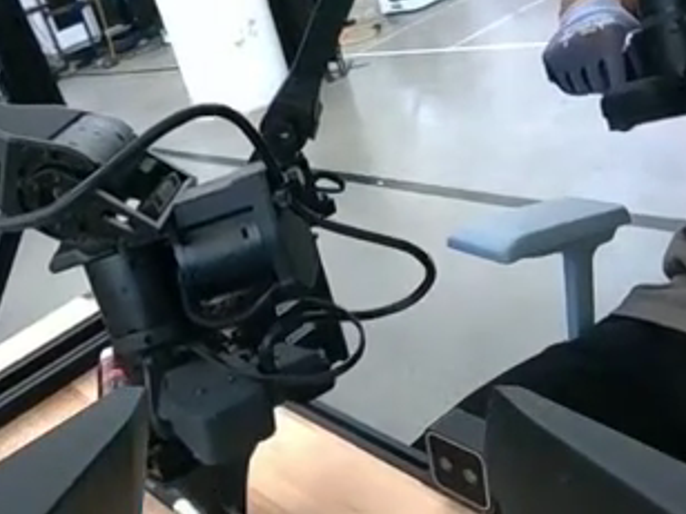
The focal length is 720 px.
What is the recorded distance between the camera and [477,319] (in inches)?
80.76

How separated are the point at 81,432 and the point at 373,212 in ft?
9.197

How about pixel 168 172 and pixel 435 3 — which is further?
pixel 435 3

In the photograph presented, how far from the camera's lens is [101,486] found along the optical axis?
0.257 ft

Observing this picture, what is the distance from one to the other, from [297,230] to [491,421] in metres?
0.306

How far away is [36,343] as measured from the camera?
0.758 metres

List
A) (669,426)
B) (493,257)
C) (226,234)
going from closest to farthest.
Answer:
1. (226,234)
2. (669,426)
3. (493,257)

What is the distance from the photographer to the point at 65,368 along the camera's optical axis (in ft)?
2.280

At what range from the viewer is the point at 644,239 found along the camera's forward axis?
7.218 ft

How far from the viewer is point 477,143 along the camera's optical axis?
3.224 meters

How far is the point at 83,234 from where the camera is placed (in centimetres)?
38.3

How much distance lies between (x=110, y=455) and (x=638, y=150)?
2907mm

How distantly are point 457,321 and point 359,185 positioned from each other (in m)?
1.220

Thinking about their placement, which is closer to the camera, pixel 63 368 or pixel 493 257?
pixel 63 368

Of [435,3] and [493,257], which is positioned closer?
[493,257]

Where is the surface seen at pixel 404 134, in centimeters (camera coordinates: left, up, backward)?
(-28.0, 58.5, -355.5)

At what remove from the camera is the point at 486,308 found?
2.084m

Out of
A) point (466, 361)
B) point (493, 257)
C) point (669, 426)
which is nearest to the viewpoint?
point (669, 426)

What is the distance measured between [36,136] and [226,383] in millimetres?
168

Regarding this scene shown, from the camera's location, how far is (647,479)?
0.254ft

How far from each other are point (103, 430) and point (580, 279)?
2.907ft

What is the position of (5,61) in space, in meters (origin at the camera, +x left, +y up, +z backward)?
(0.298, 0.174, -0.611)

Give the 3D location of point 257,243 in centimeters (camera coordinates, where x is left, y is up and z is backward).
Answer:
(4.7, 0.7, -38.5)
